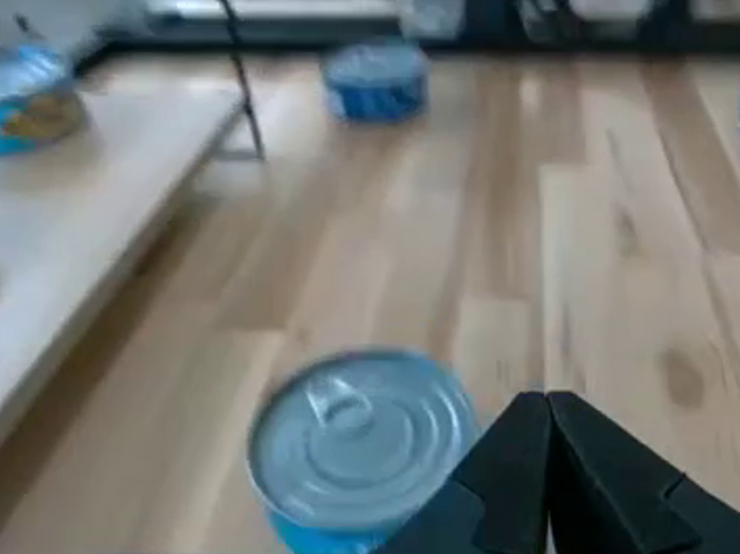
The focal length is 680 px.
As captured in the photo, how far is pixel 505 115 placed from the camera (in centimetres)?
52.9

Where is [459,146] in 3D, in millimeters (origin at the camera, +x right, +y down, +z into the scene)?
(67, -95, 495)

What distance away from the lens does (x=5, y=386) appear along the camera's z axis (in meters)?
0.285

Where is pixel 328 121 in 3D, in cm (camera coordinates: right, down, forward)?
(-3.0, -12.2, 55.2)

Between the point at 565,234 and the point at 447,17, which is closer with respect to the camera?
the point at 565,234

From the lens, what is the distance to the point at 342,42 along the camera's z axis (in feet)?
2.133

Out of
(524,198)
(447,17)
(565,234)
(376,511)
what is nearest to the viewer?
(376,511)

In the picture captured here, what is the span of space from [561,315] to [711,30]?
41.9 centimetres

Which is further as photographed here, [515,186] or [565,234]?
[515,186]

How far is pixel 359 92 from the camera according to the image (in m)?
0.528

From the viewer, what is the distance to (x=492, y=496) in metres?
0.067

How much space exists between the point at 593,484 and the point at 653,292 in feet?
0.983

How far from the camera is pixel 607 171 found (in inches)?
17.55

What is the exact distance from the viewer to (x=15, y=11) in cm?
362.3

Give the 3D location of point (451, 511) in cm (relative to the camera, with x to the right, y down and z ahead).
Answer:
(0.8, 2.3, 6.5)

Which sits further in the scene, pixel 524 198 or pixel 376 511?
pixel 524 198

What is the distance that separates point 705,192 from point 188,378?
327mm

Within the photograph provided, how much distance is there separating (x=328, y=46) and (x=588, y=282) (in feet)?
1.323

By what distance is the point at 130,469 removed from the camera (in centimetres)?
30.0

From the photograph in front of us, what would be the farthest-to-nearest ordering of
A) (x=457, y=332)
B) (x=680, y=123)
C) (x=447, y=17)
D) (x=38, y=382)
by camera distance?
(x=447, y=17)
(x=680, y=123)
(x=457, y=332)
(x=38, y=382)

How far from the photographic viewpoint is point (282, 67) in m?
0.650

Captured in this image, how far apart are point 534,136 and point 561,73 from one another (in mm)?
124

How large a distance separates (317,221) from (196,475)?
18.9 centimetres
